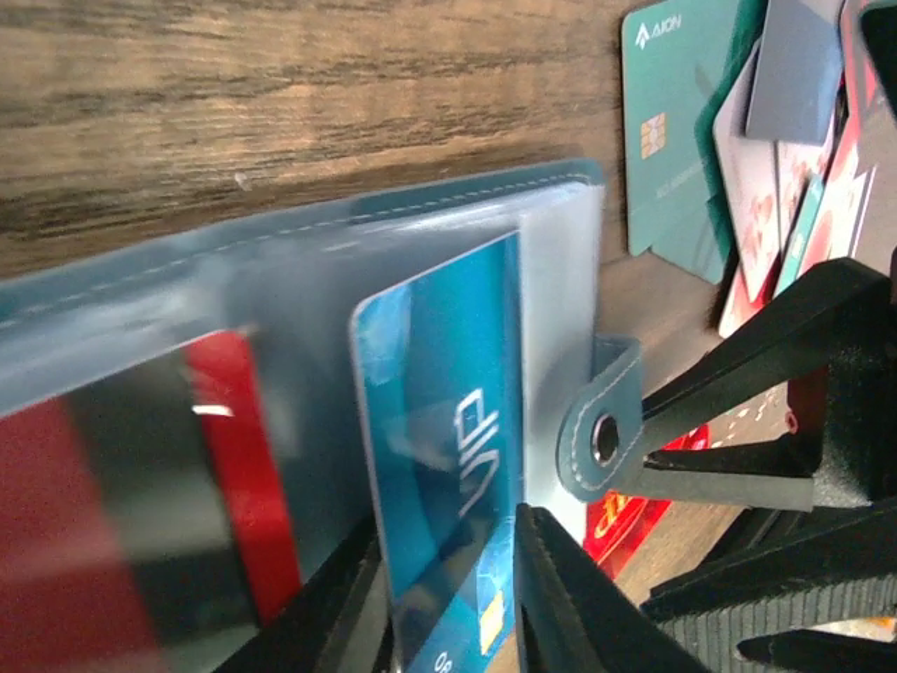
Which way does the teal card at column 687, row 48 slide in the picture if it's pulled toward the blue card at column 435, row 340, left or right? Left.
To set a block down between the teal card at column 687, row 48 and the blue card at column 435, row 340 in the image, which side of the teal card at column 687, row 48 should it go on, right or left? Left.
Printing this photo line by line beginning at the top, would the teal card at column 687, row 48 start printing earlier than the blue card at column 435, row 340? Yes.
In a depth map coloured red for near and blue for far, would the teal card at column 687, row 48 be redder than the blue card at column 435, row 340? No.
